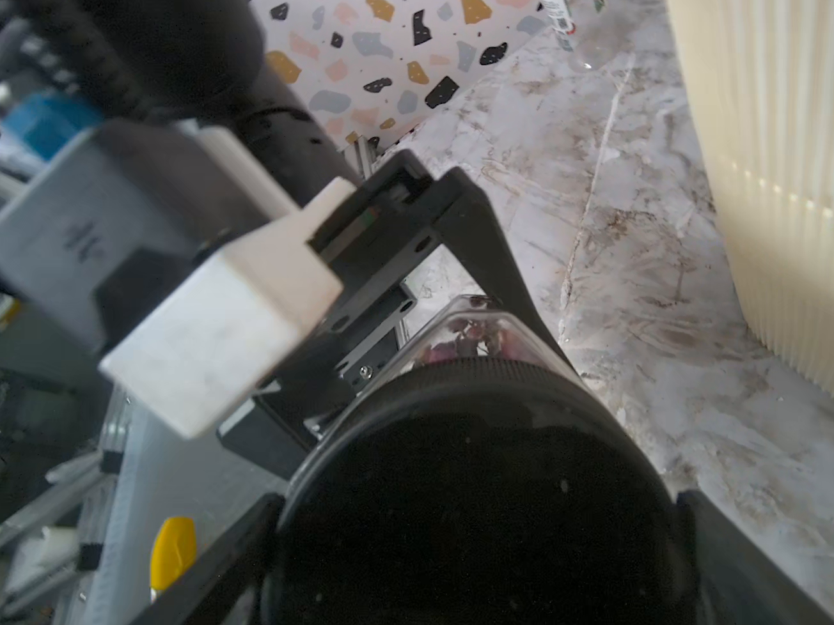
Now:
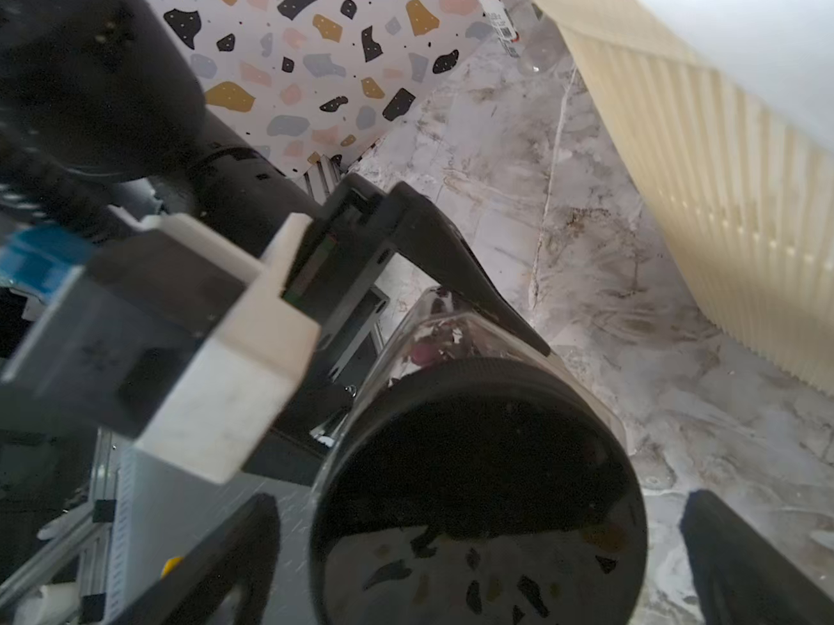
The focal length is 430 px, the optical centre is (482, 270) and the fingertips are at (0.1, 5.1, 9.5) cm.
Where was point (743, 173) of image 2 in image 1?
out of view
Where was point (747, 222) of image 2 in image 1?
out of view
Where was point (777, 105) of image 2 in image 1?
out of view
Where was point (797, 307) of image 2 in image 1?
out of view
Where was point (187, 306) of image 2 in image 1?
[199, 212]
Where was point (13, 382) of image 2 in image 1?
out of view
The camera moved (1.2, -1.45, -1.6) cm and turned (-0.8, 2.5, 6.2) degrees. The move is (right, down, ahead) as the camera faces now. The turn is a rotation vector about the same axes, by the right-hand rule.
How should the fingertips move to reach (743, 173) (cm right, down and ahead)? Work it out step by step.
Match in image 1: out of view, so can't triangulate
Estimated depth: about 11.9 cm
Right of the camera: about 7.2 cm
Down from the camera: about -2.5 cm
From the fingertips = (right, down, depth) - fingertips = (7.2, -2.5, 11.9) - (0.1, 5.1, 9.5) = (7.1, -7.6, 2.4) cm
Is that point where the fingertips would close? no
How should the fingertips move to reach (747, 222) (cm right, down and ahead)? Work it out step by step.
Match in image 1: out of view, so can't triangulate
Estimated depth: about 14.2 cm
Right of the camera = (x - centre x) * depth / focal length = (747 - 482) * 14.2 / 430 = 8.8 cm
Down from the camera = (y - centre y) * depth / focal length = (222 - 270) * 14.2 / 430 = -1.6 cm
From the fingertips = (right, down, depth) - fingertips = (8.8, -1.6, 14.2) - (0.1, 5.1, 9.5) = (8.7, -6.7, 4.7) cm
Is that point where the fingertips would close? no
